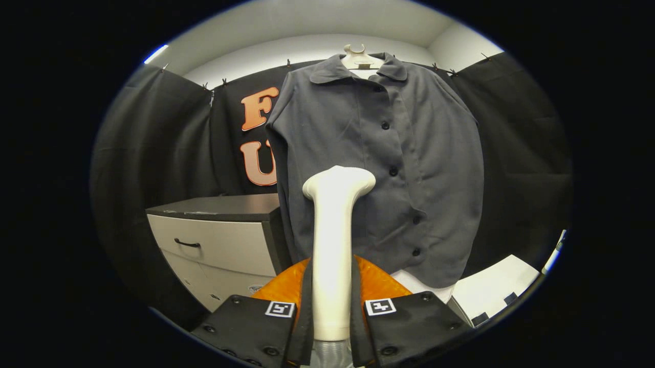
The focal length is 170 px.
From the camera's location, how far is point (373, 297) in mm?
73

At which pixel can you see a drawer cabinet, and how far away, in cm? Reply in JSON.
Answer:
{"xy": [220, 240], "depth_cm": 32.4}

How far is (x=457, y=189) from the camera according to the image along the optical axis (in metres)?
0.288

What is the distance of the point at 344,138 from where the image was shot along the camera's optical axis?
324mm

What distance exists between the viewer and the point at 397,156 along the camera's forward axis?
0.305 m

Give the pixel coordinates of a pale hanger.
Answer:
(361, 59)

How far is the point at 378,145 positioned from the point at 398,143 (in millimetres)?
42

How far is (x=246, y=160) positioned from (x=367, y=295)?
1.242 metres

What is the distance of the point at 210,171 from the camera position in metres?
1.083

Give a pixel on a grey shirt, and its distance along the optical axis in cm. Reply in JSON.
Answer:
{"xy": [378, 169], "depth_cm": 31.7}

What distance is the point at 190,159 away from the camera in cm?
88.5

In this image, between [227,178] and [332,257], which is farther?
[227,178]

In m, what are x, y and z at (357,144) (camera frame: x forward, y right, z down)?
(0.321, 0.051, -0.106)

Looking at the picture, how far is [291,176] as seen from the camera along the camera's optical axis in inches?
12.58

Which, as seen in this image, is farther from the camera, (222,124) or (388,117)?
(222,124)

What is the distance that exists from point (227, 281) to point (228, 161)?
1.093 meters

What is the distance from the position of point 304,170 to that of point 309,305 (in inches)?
11.28

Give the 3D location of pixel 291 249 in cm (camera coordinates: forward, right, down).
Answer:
(35.3, -9.1, 15.4)

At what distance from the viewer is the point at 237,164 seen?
1138 mm

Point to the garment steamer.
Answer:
(335, 230)
